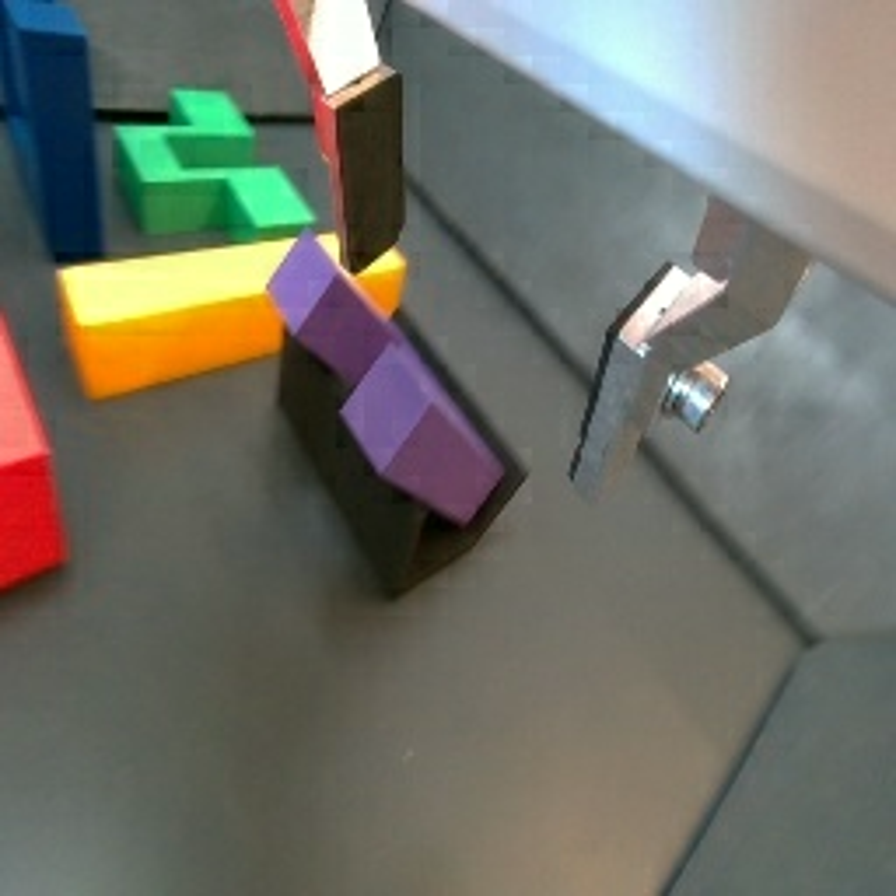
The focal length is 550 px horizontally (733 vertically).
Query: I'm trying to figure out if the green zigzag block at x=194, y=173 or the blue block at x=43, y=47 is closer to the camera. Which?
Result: The blue block.
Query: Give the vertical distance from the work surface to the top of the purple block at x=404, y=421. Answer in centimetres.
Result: Roughly 9.3 cm.
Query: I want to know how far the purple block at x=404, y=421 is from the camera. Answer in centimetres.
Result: Roughly 21.7 cm.
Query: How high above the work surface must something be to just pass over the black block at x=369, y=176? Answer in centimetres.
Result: Roughly 17.4 cm.
